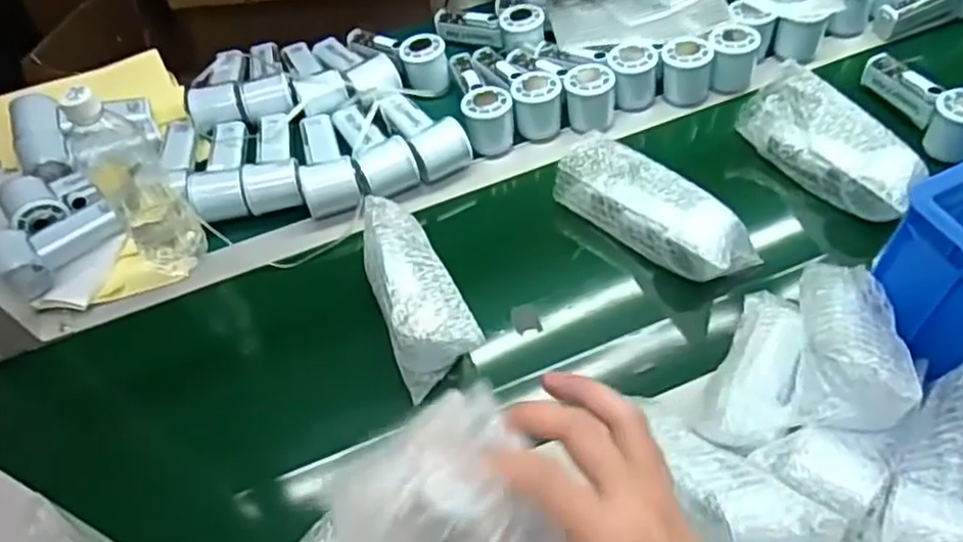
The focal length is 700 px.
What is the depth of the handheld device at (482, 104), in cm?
83.3
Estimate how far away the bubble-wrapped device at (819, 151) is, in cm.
73.3
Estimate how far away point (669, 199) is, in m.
0.68
